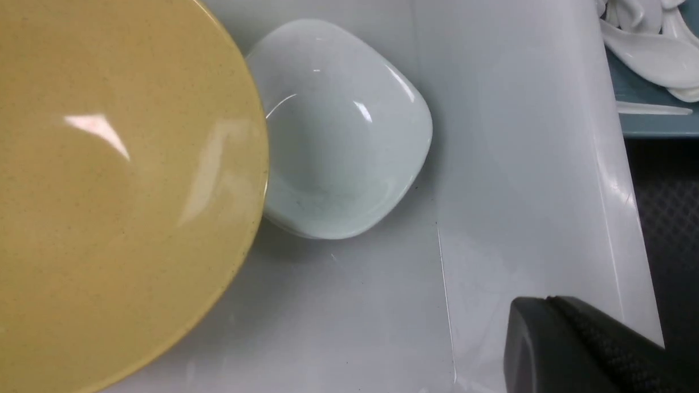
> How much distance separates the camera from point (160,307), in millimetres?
253 mm from the camera.
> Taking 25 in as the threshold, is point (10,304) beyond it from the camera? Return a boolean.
False
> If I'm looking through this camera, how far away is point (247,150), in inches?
11 in from the camera.
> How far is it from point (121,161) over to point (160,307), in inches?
Looks like 4 in.
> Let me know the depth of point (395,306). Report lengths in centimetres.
It's 34 cm away.
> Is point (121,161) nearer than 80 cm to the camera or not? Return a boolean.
True
